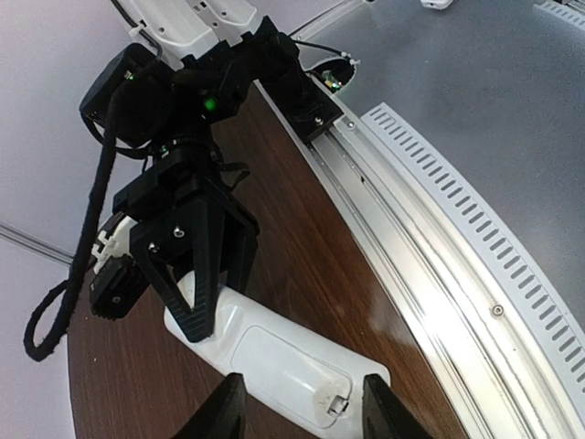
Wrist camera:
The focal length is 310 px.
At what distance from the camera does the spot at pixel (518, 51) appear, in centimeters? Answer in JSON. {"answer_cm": 29.1}
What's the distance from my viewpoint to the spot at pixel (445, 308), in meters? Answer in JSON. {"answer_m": 0.244}
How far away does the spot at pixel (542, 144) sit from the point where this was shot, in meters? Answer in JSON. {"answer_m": 0.243}
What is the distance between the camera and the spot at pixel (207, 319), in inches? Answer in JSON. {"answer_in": 6.0}
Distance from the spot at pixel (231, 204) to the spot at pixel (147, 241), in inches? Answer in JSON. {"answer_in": 2.4}
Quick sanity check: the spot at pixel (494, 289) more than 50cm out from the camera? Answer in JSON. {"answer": false}
